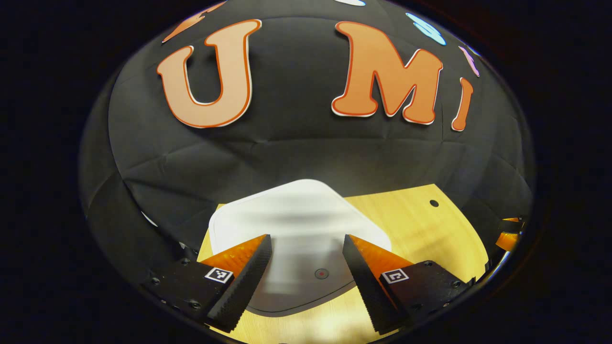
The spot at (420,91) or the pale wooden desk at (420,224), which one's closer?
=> the spot at (420,91)
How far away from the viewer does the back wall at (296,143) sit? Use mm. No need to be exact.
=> 389mm
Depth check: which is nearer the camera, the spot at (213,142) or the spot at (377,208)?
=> the spot at (213,142)
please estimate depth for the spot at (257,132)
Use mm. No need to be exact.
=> 349mm
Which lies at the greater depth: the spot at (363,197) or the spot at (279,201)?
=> the spot at (363,197)
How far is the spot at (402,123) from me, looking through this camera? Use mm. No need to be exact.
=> 362mm
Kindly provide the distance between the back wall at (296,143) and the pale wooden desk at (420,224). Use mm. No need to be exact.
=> 598mm
